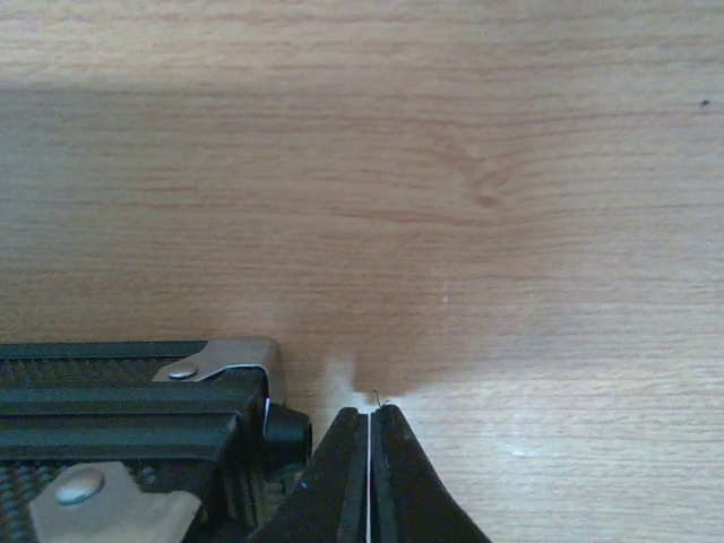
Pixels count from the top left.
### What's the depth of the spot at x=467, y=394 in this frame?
About 102 mm.

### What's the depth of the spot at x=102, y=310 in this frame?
About 106 mm.

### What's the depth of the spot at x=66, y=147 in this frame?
About 95 mm.

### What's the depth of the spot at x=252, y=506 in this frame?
About 78 mm.

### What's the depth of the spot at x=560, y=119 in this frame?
About 83 mm.

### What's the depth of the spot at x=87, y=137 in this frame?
About 93 mm.

